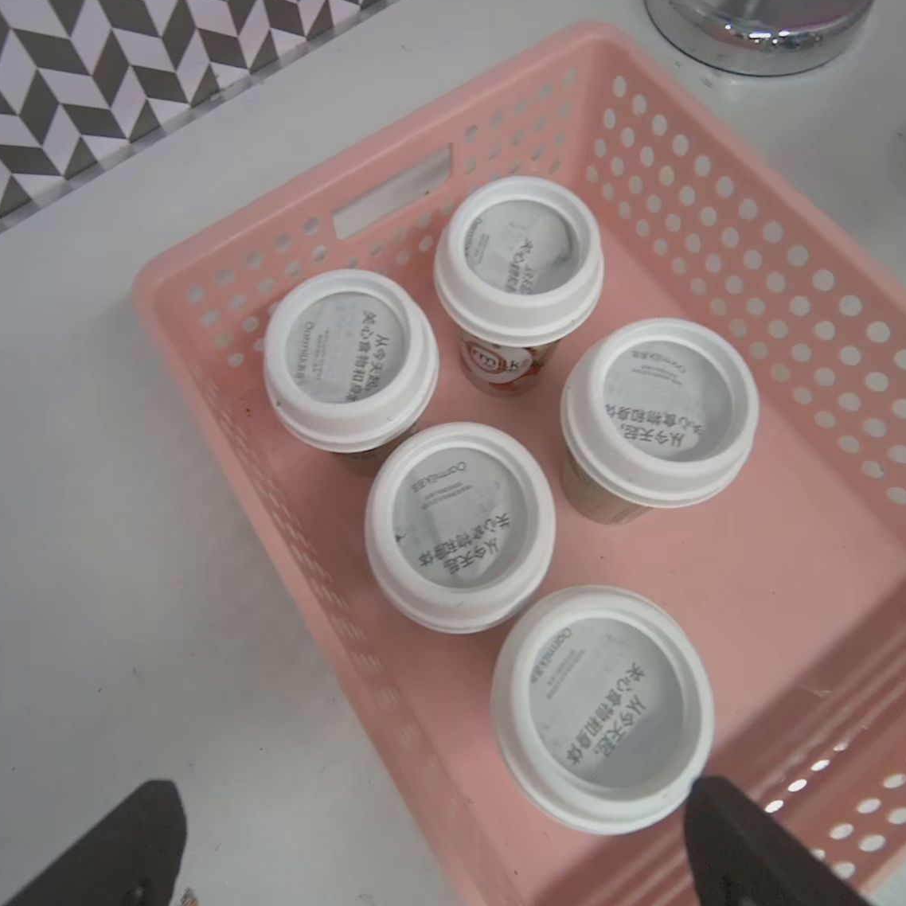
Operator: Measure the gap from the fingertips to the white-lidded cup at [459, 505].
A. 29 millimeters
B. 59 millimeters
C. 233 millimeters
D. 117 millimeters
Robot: D
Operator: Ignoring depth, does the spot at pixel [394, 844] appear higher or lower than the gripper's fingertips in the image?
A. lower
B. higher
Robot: A
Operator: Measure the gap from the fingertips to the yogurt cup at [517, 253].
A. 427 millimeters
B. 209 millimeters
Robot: B
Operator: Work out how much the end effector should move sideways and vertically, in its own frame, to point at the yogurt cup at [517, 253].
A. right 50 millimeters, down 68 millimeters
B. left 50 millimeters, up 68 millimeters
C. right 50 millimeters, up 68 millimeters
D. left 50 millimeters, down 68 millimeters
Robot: C
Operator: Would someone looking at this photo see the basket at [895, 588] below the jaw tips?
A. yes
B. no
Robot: B
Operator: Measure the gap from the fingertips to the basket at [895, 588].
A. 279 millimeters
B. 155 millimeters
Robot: A
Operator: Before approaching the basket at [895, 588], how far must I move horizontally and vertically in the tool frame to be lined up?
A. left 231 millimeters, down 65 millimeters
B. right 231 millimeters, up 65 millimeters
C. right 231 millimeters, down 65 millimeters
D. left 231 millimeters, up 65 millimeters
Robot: C
